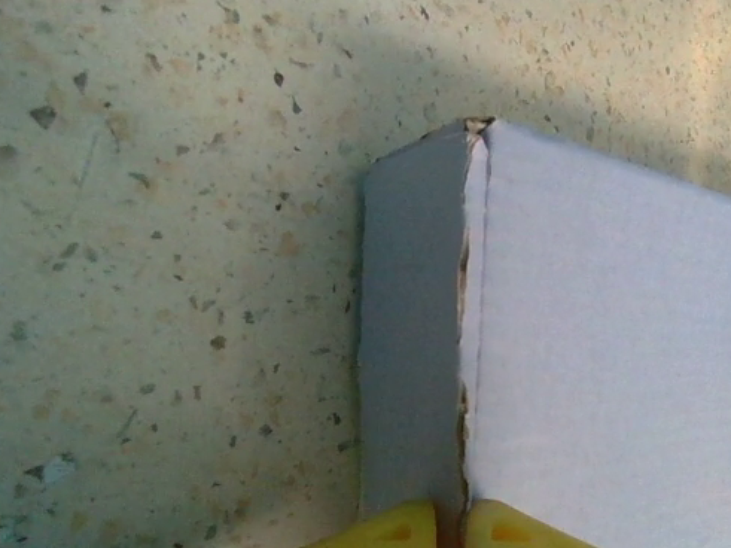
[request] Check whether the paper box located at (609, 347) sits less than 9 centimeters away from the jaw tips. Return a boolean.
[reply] True
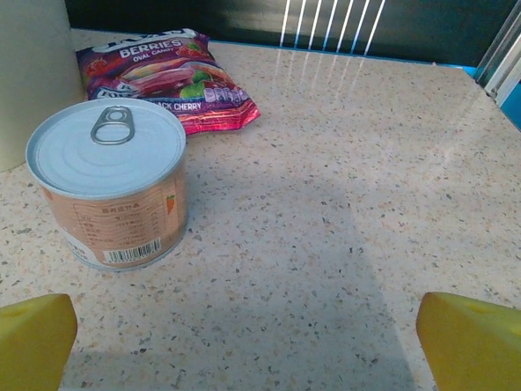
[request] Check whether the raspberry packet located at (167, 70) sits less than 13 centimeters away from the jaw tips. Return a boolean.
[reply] False
